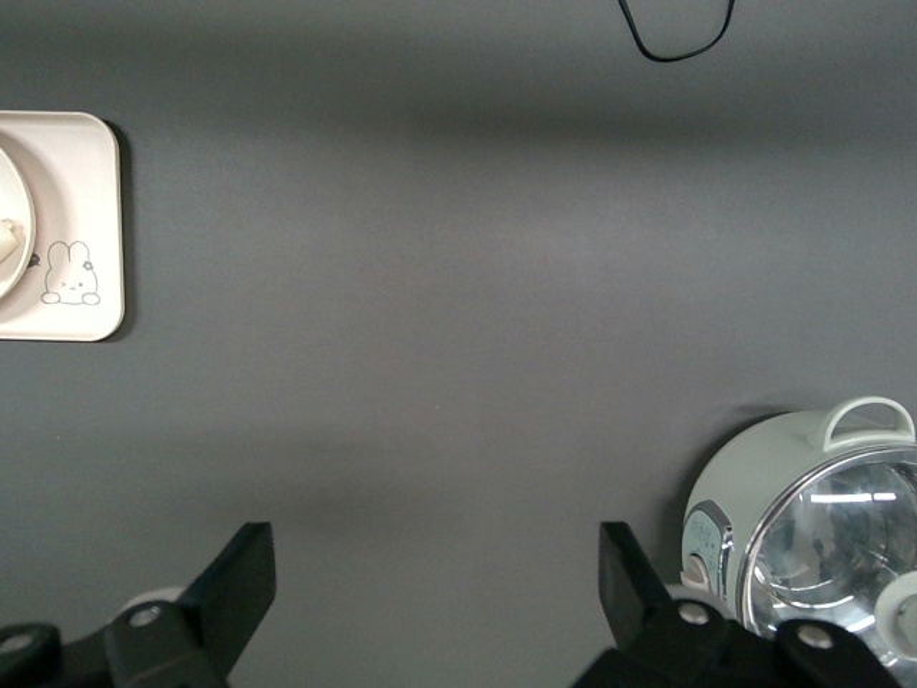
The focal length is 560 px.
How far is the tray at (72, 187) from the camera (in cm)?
55.0
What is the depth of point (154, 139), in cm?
54.2
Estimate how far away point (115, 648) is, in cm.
9.9
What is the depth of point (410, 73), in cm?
53.1
